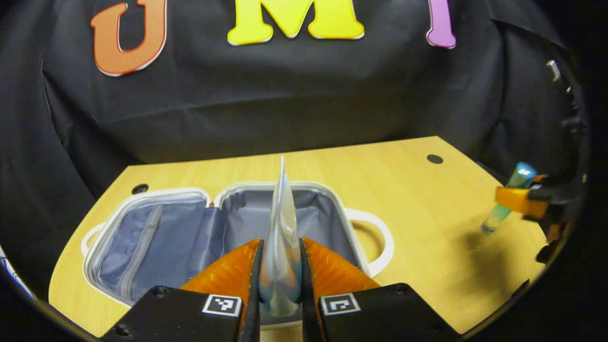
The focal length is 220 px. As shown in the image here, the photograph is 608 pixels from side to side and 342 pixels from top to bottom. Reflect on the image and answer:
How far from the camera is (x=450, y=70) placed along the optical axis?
0.480 meters

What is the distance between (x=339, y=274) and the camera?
96 millimetres

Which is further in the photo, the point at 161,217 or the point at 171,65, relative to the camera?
the point at 171,65

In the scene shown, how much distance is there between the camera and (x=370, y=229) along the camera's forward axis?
1.150 feet

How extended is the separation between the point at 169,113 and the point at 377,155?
57.7 centimetres

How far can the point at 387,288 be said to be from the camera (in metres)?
0.071

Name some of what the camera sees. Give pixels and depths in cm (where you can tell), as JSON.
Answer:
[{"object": "open white grey-lined suitcase", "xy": [179, 234], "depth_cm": 27.9}, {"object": "flat silvery sachet", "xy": [281, 240]}]

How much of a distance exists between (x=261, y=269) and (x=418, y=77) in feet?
2.097

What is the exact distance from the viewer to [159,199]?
0.324 meters

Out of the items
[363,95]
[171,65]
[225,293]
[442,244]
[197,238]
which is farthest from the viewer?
[363,95]

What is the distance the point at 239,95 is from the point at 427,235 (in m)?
0.536

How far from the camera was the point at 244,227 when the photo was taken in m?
0.344

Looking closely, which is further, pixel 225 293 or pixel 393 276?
pixel 393 276

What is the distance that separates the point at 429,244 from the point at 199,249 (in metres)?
0.376

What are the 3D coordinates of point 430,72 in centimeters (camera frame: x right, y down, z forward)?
(39.3, -31.6, 48.0)

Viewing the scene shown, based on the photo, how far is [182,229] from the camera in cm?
28.8

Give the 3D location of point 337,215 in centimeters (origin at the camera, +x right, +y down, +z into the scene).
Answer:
(5.2, 7.7, 31.5)

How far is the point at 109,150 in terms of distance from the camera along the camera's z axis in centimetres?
45.3
